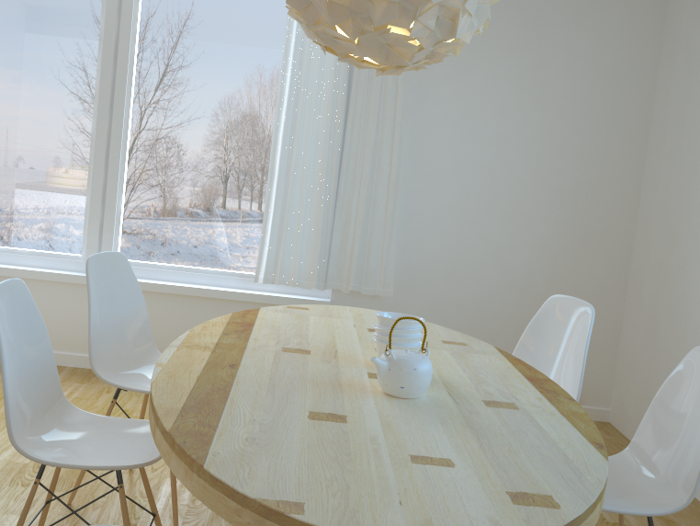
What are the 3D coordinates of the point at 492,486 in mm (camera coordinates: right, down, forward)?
(278, 435, 1611)

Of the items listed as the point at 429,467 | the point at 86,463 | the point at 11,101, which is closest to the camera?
the point at 429,467

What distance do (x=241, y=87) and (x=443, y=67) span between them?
116cm

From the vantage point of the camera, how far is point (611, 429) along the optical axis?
185 inches

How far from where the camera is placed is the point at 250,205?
15.5 feet

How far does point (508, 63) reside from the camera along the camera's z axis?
459 centimetres

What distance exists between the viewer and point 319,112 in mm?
4494

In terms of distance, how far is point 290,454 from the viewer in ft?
5.42

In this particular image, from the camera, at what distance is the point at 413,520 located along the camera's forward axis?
1.41m

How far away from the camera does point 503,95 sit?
4.61 m

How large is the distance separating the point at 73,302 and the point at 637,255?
3.23m

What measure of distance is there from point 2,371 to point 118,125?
108 inches

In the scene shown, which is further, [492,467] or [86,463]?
[86,463]

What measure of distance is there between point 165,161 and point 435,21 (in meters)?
2.86

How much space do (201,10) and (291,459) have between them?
3531 mm

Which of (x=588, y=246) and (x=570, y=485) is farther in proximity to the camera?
(x=588, y=246)

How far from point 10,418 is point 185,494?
1.19 metres

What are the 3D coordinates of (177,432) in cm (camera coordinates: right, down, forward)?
(-36, 35, 170)

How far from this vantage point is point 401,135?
14.9 feet

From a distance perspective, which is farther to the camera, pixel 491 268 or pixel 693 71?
pixel 491 268

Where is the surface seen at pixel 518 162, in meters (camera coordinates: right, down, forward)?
(0.96, -0.57, 4.66)

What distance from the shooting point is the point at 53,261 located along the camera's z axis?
184 inches

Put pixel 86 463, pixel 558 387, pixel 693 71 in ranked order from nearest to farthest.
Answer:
pixel 86 463 < pixel 558 387 < pixel 693 71
